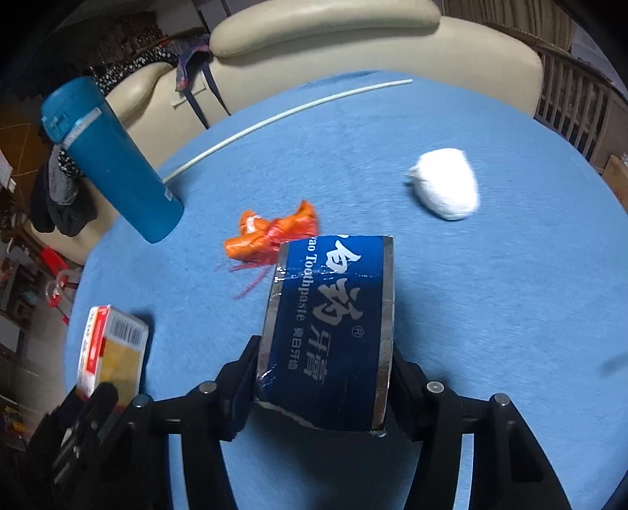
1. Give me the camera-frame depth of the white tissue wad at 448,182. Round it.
14cm.
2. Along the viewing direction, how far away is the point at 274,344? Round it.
9cm.
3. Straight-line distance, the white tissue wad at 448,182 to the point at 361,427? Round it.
16cm.
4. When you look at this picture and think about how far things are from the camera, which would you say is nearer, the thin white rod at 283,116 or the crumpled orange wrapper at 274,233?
The crumpled orange wrapper.
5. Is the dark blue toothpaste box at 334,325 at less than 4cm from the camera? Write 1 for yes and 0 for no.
0
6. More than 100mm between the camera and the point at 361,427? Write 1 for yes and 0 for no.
0
